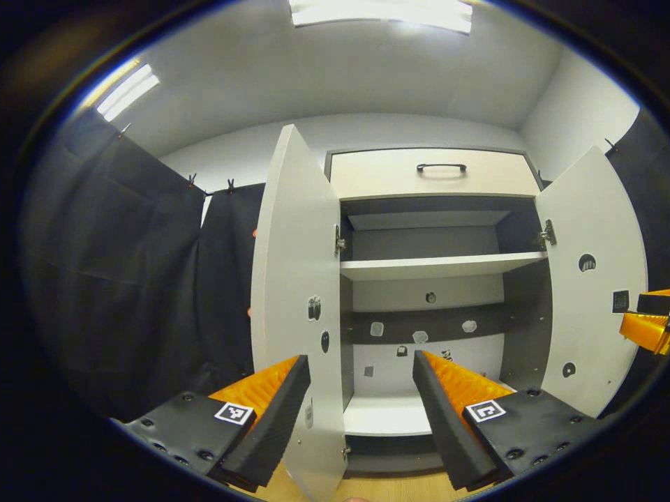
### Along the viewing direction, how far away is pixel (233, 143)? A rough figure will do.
approximately 183cm

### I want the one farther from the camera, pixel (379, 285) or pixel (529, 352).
pixel (379, 285)

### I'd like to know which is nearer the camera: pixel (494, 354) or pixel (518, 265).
pixel (518, 265)

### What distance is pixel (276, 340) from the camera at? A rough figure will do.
approximately 19cm

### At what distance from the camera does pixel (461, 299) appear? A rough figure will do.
approximately 59cm

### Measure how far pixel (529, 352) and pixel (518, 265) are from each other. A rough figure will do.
approximately 28cm

